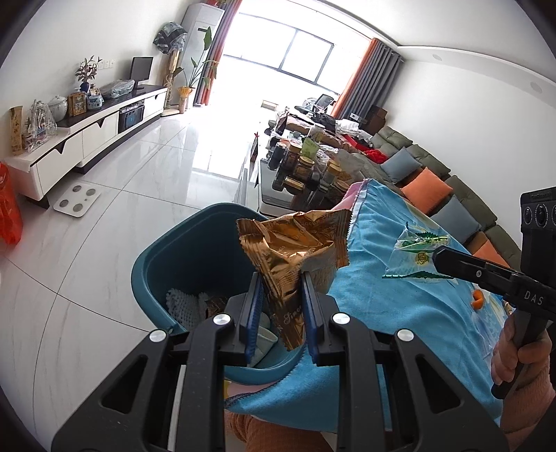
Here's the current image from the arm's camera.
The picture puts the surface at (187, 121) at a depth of 2.37 metres.
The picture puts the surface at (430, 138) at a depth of 2.10 metres.
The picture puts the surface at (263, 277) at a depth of 0.12 metres.
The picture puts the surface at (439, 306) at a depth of 0.22 metres.
